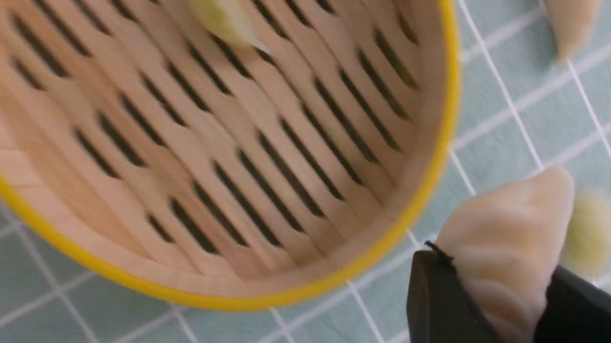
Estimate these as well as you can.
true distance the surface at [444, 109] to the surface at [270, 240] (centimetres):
11
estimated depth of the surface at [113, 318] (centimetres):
25
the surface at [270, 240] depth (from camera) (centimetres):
24
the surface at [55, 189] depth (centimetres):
20
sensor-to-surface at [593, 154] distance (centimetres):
28
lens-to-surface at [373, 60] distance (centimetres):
23
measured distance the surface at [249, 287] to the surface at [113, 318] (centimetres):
9
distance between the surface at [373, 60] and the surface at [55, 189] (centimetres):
17
